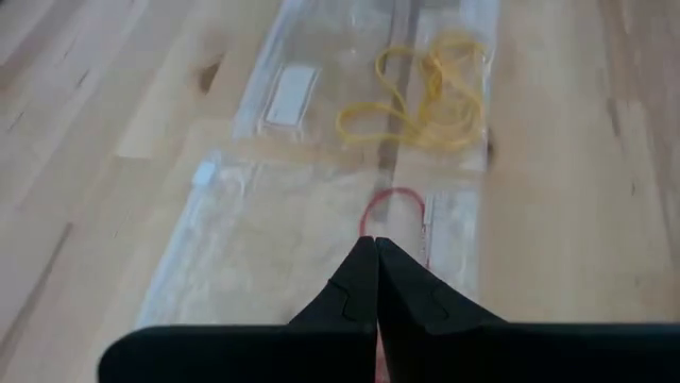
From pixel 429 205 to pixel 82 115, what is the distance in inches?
9.17

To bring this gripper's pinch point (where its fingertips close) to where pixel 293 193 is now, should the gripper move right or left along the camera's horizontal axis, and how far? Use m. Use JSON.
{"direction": "left", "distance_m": 0.037}

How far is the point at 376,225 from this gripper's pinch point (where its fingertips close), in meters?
0.071

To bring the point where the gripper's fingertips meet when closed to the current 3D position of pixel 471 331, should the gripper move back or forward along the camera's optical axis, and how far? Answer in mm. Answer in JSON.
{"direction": "back", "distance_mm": 66}

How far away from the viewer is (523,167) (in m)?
0.189

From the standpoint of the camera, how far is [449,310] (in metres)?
0.062

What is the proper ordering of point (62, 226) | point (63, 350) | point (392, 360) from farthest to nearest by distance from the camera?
point (62, 226) → point (63, 350) → point (392, 360)

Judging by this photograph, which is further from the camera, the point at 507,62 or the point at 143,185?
the point at 507,62

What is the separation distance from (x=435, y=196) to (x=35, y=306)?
21.4 cm

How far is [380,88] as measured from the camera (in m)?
0.220

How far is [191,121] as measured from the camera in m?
0.220

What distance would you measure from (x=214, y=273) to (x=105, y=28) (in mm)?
228

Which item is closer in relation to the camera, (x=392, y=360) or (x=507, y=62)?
(x=392, y=360)

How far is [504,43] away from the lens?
0.230 m

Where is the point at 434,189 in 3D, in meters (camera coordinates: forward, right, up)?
(0.187, 0.050, 0.003)

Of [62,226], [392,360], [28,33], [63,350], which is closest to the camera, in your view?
[392,360]

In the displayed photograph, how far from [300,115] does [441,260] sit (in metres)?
0.120

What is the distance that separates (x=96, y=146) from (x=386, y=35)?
0.205m

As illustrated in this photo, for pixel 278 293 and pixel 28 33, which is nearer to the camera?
pixel 278 293

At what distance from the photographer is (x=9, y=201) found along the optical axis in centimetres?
20.1

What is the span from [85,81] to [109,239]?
132 mm

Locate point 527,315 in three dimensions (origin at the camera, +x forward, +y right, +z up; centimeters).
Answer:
(15.6, 8.5, -5.5)

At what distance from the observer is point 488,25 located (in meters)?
0.238

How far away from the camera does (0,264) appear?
184 mm

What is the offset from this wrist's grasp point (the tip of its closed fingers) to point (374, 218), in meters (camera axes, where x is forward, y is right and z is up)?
(0.073, 0.007, 0.006)

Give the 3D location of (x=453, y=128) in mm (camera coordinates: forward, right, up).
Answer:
(203, 65, 39)

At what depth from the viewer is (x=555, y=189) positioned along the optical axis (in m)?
0.182
